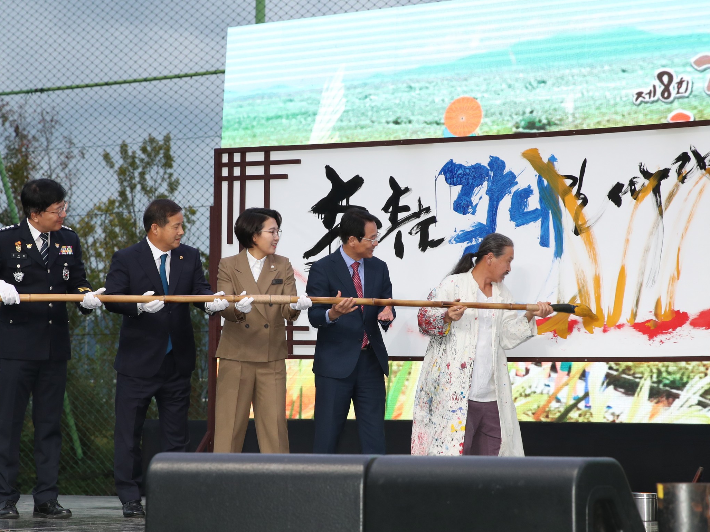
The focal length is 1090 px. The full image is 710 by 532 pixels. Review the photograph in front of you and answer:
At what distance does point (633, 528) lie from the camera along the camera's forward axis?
2565mm

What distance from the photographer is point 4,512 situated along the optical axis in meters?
5.45

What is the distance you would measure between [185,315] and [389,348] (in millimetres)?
1410

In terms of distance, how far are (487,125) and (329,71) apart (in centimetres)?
113

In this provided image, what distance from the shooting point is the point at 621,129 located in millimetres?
6139

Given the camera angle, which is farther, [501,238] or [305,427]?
[305,427]

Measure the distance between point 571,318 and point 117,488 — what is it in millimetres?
2659

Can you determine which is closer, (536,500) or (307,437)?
(536,500)

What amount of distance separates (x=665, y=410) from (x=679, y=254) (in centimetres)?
87

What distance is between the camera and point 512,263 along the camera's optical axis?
6.30 metres

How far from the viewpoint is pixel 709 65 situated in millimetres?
6047

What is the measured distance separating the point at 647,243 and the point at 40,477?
3473 millimetres

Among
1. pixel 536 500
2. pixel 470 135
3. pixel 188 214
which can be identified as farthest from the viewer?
pixel 188 214

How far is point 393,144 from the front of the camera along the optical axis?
21.7ft

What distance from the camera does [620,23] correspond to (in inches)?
247

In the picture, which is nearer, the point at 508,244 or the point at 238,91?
the point at 508,244

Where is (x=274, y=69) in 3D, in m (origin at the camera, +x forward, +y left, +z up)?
(7.14, 0.53, 1.29)

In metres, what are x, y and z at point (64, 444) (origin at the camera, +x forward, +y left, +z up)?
(8.27, 2.20, -1.35)

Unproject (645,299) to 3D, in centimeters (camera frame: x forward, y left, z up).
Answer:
(605, -160, -18)

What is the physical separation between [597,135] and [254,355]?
2327 millimetres

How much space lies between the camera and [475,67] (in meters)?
6.61

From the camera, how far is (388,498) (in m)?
2.61

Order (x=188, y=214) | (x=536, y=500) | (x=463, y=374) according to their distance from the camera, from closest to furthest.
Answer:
(x=536, y=500) → (x=463, y=374) → (x=188, y=214)
